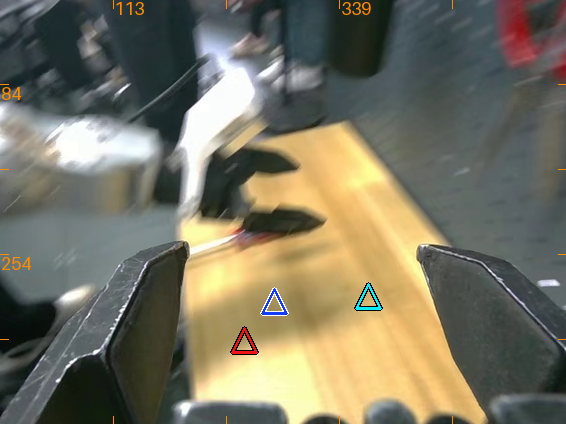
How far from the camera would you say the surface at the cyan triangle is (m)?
0.361 m.
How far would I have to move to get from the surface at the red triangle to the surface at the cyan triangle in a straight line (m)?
0.129 m.
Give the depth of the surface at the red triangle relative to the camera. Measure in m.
0.334 m.
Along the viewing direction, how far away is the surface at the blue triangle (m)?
0.363 m.
